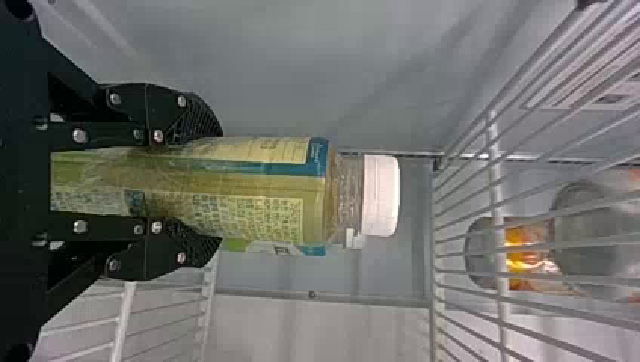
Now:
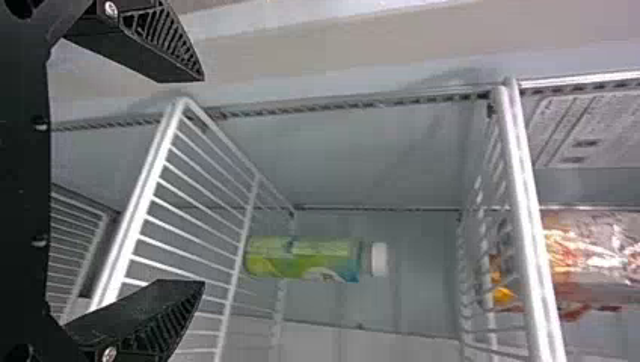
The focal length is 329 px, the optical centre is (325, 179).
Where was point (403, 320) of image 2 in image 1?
[365, 286]
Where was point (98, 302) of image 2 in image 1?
out of view
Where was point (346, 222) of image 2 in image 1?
hidden
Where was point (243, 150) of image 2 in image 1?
[144, 51]
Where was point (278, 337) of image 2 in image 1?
[209, 313]
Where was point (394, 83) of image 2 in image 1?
out of view
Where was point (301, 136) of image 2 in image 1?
[244, 30]
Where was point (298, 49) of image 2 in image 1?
out of view
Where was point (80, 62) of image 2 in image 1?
out of view
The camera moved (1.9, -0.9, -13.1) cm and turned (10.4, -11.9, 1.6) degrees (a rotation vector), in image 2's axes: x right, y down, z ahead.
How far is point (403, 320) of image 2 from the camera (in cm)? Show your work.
In image 1: (365, 286)
Lens distortion: small
With the camera's turn undone = (365, 286) rotated by (-10.4, 11.9, -1.6) degrees = (448, 363)
Shift in x = 448 - 403 = 45 px
Pixels from centre = 448 - 325 = 123 px
Depth = (focal length · move right - pixels from centre · move ahead) / shift = (329 · 1.9 - 123 · (-13.1)) / 45 = (625.1 - (-1611.3)) / 45 = 2236.4 / 45 = 49.7 cm
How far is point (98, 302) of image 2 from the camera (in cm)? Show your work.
In image 1: out of view, so can't triangulate
Estimated depth ≈ 23.0 cm
